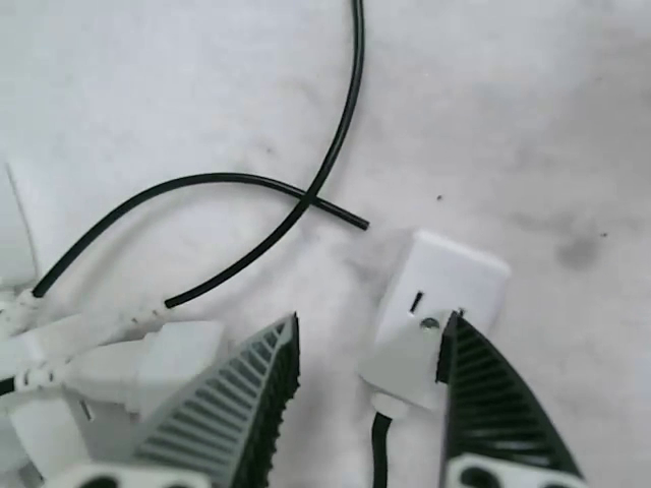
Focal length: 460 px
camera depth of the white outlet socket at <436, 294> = 5.1 inches
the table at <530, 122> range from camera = 5.4 inches
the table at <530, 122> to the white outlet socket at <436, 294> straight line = 2.3 inches
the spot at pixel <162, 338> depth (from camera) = 5.4 inches
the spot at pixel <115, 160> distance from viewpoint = 6.3 inches
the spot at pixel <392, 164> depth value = 5.7 inches
